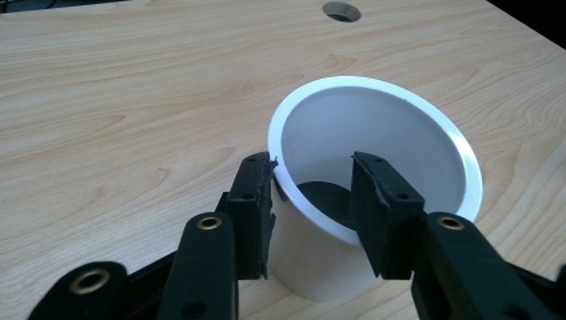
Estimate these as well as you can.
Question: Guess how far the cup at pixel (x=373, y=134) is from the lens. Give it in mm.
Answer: The z-distance from the camera to the cup at pixel (x=373, y=134) is 158 mm.

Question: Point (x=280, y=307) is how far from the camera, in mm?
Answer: From the lens, point (x=280, y=307) is about 165 mm away.

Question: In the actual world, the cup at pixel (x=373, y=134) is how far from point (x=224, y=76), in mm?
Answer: The vector from the cup at pixel (x=373, y=134) to point (x=224, y=76) has a length of 166 mm.

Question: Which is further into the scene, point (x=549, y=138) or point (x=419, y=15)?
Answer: Looking at point (x=549, y=138) and point (x=419, y=15), the one further back is point (x=419, y=15).

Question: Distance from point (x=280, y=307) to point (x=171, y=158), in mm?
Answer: The estimated distance from point (x=280, y=307) to point (x=171, y=158) is 128 mm.

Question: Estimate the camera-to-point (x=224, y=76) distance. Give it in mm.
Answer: The distance from the camera to point (x=224, y=76) is 271 mm.

